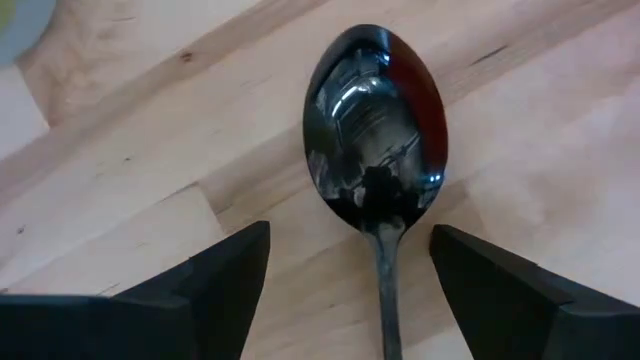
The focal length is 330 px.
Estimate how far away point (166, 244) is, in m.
0.119
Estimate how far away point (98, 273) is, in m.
0.121
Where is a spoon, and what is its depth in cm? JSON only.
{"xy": [375, 119], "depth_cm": 9.2}
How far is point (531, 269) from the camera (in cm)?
7.2
